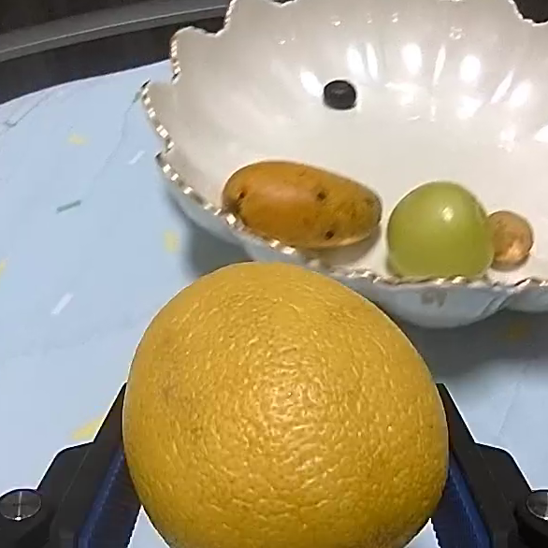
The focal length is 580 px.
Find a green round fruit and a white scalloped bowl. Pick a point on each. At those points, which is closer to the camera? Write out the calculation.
Green round fruit: at (437, 226), depth ≈ 22.8 cm
White scalloped bowl: at (478, 95), depth ≈ 35.9 cm
Depths: 22.8 < 35.9
Closer: green round fruit
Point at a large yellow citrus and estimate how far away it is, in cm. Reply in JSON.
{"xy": [286, 446], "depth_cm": 7.0}
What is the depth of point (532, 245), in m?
0.26
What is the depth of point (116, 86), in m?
0.40
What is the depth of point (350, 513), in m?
0.07
